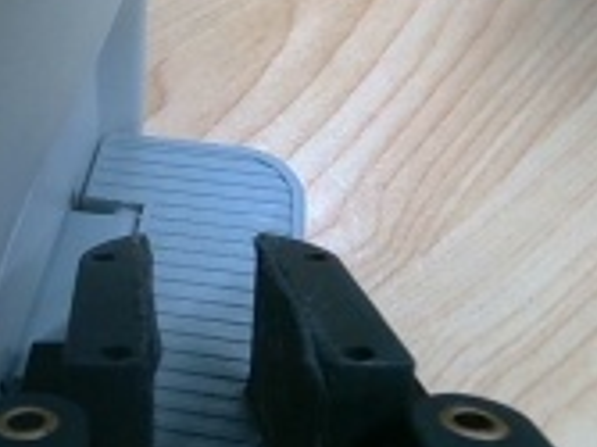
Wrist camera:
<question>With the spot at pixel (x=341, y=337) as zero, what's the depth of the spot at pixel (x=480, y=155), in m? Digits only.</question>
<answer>0.116</answer>
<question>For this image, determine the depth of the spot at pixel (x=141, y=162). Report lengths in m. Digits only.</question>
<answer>0.146</answer>
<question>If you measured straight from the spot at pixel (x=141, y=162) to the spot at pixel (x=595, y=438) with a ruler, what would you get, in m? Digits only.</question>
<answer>0.095</answer>
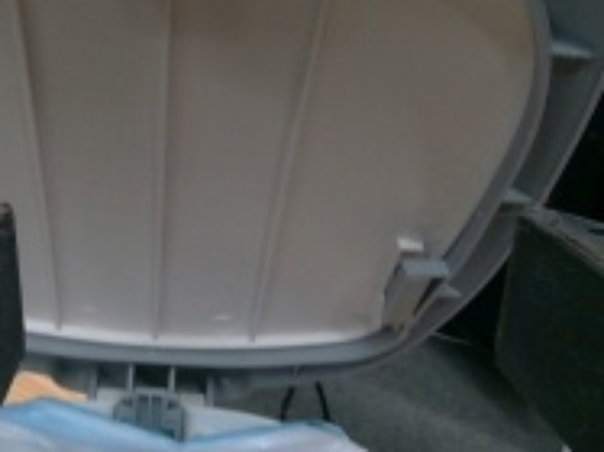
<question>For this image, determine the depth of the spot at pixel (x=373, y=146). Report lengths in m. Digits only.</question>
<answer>0.180</answer>
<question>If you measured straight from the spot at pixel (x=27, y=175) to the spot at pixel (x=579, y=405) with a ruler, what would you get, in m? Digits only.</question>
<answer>0.141</answer>
